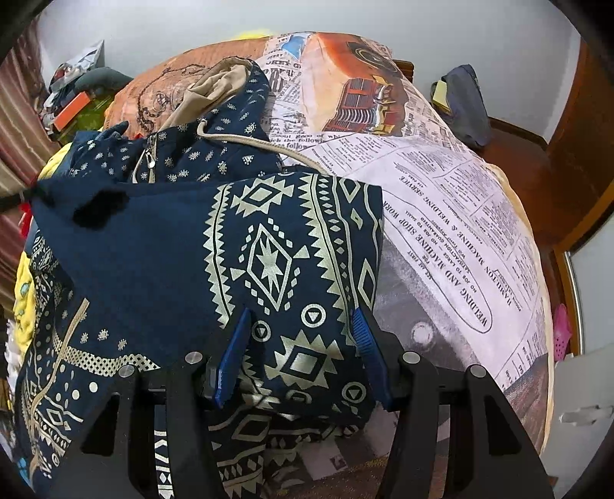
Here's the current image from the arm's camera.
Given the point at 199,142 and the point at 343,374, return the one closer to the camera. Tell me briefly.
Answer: The point at 343,374, I think.
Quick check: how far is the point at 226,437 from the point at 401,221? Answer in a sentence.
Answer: It comes to 16.9 cm.
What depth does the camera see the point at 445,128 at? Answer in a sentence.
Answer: The depth is 29.5 cm.
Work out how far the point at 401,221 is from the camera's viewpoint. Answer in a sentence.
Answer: It's roughly 15.6 cm from the lens.
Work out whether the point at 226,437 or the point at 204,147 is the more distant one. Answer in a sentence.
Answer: The point at 204,147 is the farther one.
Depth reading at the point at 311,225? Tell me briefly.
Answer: About 12.8 cm from the camera.
